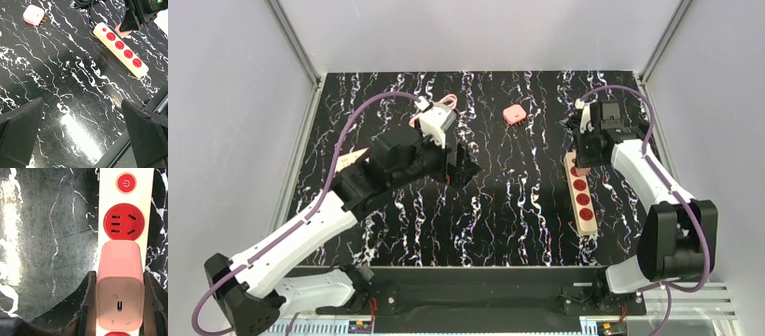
Operator: Say how much deeper the white power strip located at (122, 185) sits than the plug located at (120, 295).
(A) 7 cm
(B) 10 cm
Robot: (A)
Operator: What's the depth of the spot at pixel (142, 281) in this frame?
(A) 12 cm
(B) 25 cm
Robot: (A)
Operator: Please compute the straight-line distance between the plug located at (120, 295) and the white power strip located at (122, 185).
(A) 24 cm
(B) 11 cm
(C) 16 cm
(D) 36 cm
Robot: (B)
Operator: Report the depth value at the spot at pixel (111, 262).
(A) 34 cm
(B) 21 cm
(C) 13 cm
Robot: (C)
